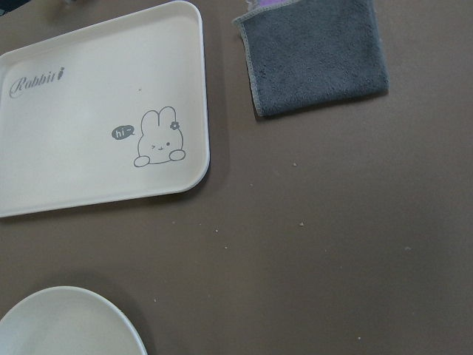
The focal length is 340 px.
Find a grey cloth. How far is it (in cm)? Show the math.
Pixel: (314, 52)
Opposite edges: (247, 64), (378, 37)
Apparent span = √((378 − 247)² + (64 − 37)²) = 134 px
True span ≈ 12.3 cm
Distance = focal length × true span ÷ apparent span = 340 × 12.3 ÷ 134 = 31.2 cm
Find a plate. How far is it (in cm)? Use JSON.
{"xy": [104, 100], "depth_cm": 39.8}
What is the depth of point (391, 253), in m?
0.28
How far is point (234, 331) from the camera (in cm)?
29.9
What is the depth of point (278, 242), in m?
0.30
